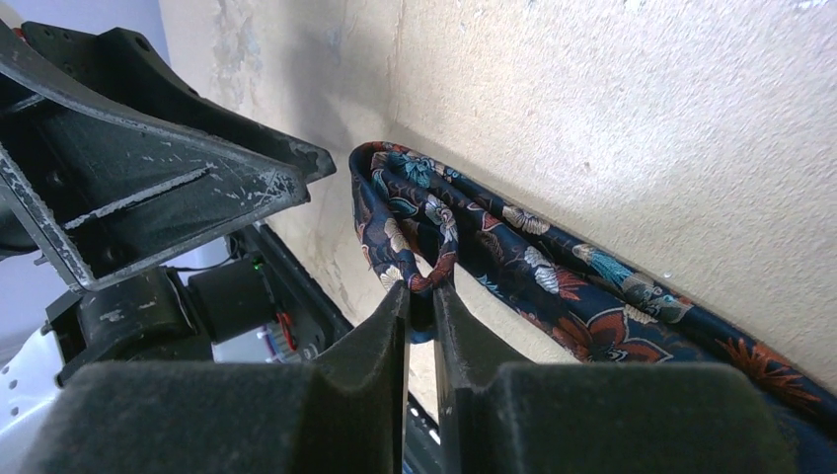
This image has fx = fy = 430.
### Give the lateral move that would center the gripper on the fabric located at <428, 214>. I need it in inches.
Right 0.1 inches.

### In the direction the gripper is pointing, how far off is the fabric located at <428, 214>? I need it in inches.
About 1.0 inches.

